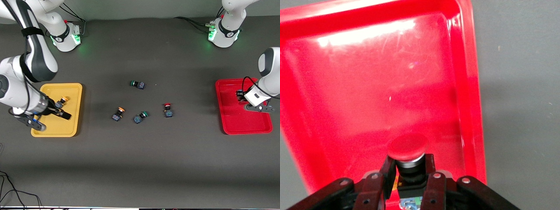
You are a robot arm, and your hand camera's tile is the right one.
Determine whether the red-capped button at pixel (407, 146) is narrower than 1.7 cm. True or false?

False

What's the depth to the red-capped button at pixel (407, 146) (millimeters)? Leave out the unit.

143

